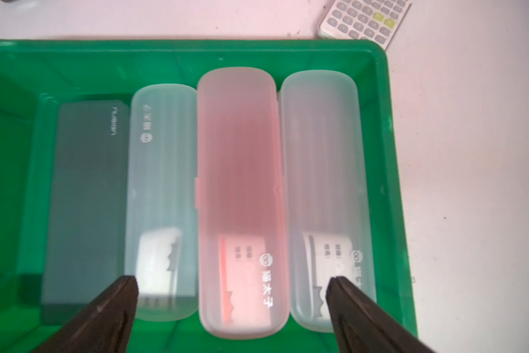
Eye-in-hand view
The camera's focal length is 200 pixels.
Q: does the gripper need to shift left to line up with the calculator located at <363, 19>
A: no
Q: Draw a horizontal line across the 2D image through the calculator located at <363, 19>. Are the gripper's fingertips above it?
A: No.
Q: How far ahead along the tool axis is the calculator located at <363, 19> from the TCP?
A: The calculator located at <363, 19> is 22.8 cm ahead.
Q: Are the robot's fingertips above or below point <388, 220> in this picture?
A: In the picture, the robot's fingertips are below point <388, 220>.
